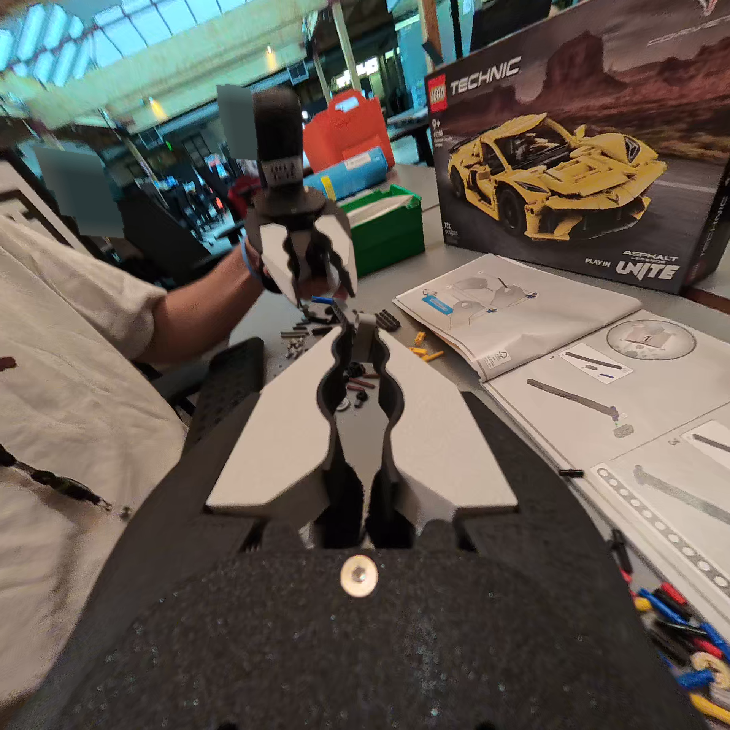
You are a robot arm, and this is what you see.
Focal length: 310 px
depth at point (255, 26): 483.5 cm
point (508, 369) z distance from camera: 32.4 cm
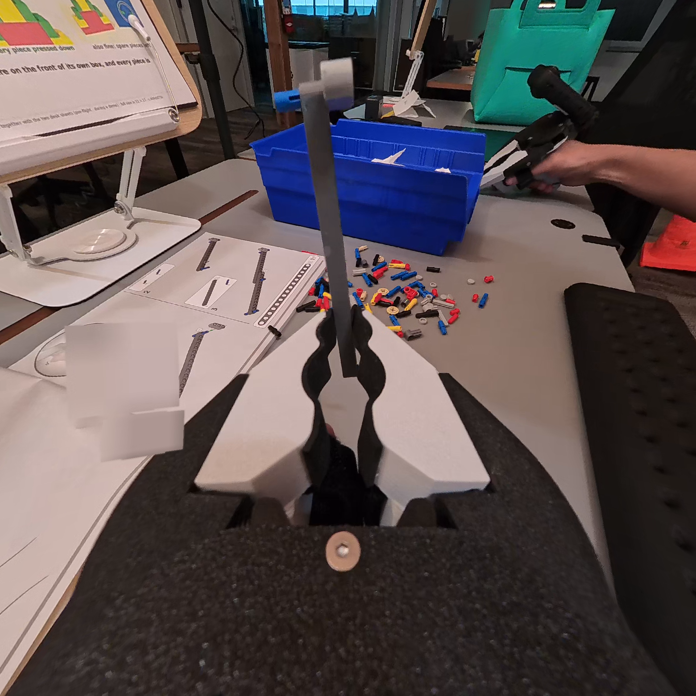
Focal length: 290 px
depth at point (311, 363): 10.1 cm
point (305, 208) z distance from camera: 42.0 cm
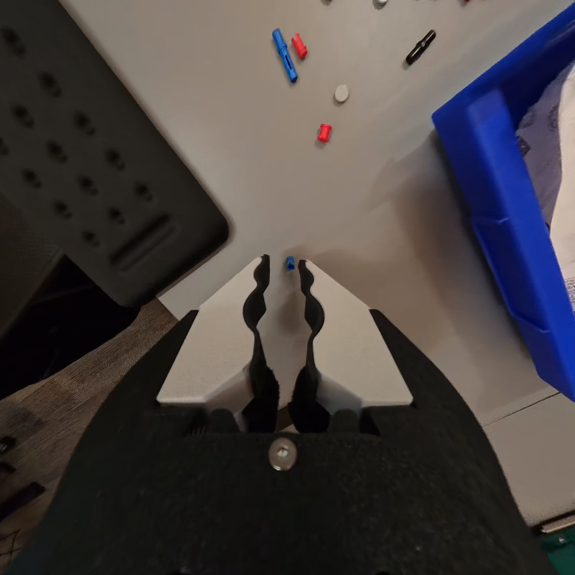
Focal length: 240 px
depth at point (187, 61): 13.9 cm
point (464, 114) z distance from camera: 10.8 cm
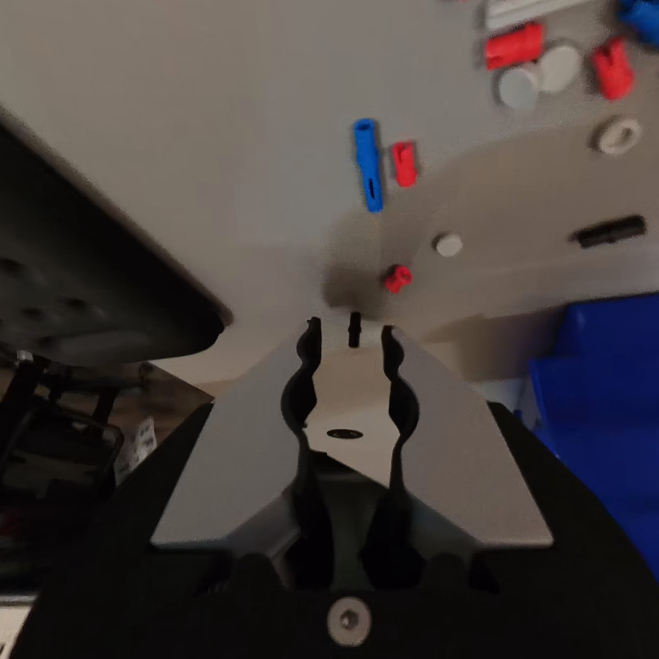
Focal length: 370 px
depth at point (474, 61): 8.0 cm
point (603, 322) z distance from camera: 13.3 cm
